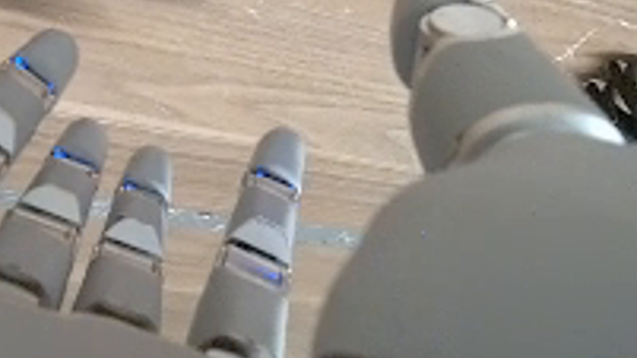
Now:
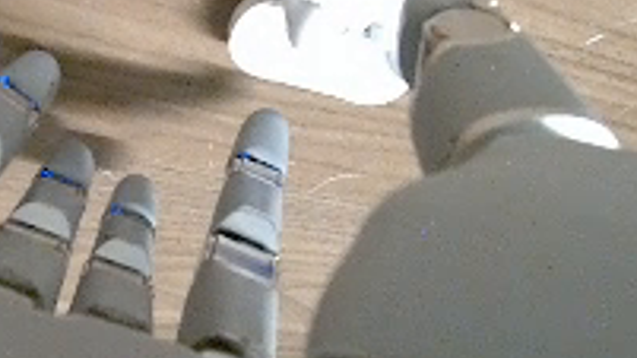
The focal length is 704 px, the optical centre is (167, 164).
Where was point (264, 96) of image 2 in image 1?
out of view
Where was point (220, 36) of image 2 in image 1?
out of view
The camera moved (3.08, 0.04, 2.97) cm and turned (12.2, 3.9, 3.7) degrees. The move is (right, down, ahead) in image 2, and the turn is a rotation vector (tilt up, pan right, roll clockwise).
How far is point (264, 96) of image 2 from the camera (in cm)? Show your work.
Match in image 1: out of view, so can't triangulate
Estimated depth ~ 21.5 cm
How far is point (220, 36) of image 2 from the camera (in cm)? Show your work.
Match in image 1: out of view, so can't triangulate
Estimated depth ~ 19.5 cm
